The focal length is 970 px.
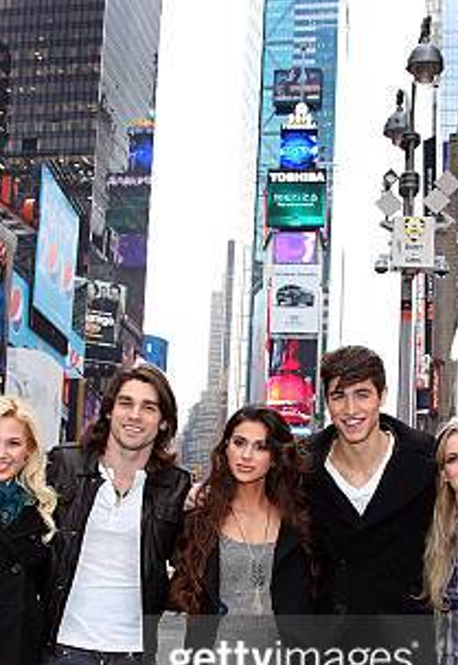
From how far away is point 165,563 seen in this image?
3.66m

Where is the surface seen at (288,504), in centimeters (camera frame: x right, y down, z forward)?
(22, 64, 359)

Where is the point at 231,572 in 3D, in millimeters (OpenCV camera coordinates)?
(8, 887, 3521)

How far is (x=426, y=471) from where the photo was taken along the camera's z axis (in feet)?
12.0

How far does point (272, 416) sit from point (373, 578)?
720 millimetres

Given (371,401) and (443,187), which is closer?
(371,401)

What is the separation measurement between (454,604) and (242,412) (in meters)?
1.05

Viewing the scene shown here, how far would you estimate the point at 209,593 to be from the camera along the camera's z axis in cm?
351

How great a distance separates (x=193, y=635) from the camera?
352cm

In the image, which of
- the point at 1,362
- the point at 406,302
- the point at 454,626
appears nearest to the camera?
the point at 454,626

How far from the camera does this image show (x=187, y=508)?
145 inches

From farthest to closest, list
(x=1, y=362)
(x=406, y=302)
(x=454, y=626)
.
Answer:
(x=1, y=362) > (x=406, y=302) > (x=454, y=626)

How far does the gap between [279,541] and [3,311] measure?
2362 inches

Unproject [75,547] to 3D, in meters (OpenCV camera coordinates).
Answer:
(-0.57, 0.81, 3.57)

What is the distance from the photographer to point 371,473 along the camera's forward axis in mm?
3711

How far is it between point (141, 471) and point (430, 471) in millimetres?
1121

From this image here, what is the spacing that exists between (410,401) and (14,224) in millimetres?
59004

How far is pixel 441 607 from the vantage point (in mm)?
3444

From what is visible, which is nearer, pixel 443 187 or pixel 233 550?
pixel 233 550

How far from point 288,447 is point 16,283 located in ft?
257

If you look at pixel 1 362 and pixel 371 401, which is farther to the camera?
pixel 1 362

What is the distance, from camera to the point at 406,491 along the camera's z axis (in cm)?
361

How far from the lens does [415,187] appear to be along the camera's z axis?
12.8 meters
